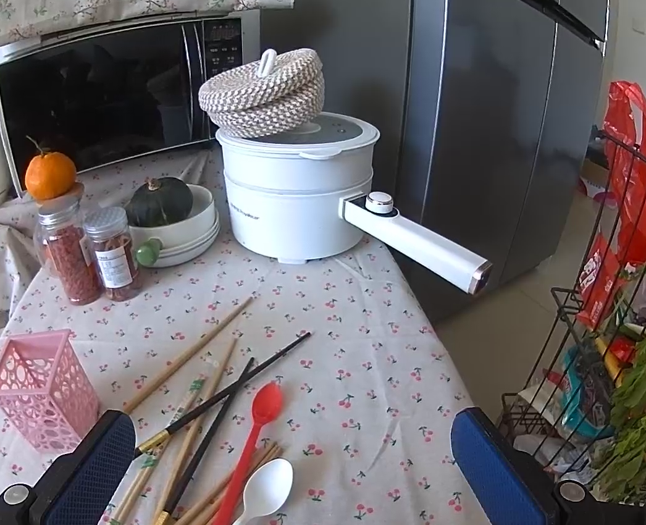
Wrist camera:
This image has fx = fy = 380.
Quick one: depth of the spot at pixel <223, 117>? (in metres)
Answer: 0.443m
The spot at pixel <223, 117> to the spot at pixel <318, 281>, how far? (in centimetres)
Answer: 25.3cm
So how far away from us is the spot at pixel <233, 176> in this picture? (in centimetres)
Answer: 50.4cm
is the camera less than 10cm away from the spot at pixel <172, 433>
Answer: no
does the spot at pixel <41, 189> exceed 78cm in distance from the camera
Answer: no
